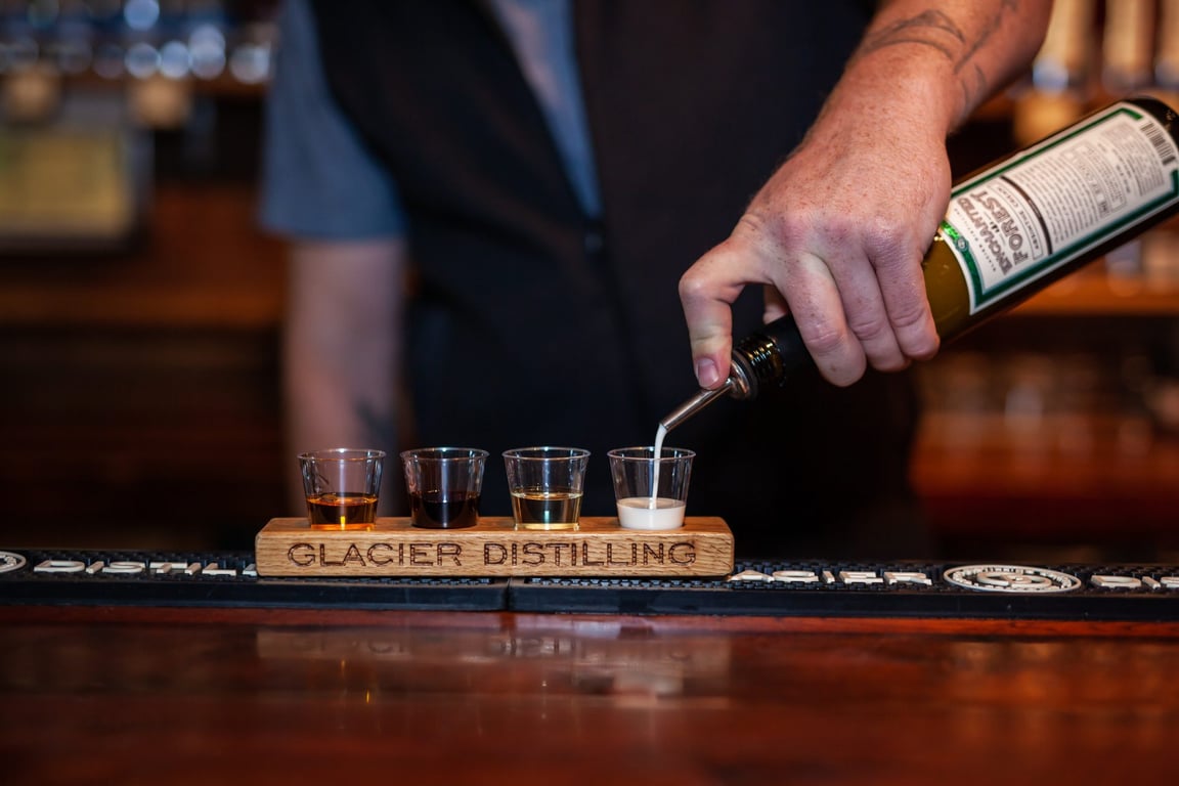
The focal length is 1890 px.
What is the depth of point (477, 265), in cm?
130.1
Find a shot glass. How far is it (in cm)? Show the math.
Location: (546, 485)
Edge pixels: (544, 528), (548, 446)
Span in the image = √((548 - 544)² + (528 - 446)²) = 82 px
Real span ≈ 4.3 cm
Distance = focal length · real span / span in the image = 1890 · 4.3 / 82 = 99.1 cm
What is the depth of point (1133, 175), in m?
1.006
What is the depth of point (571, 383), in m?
1.273
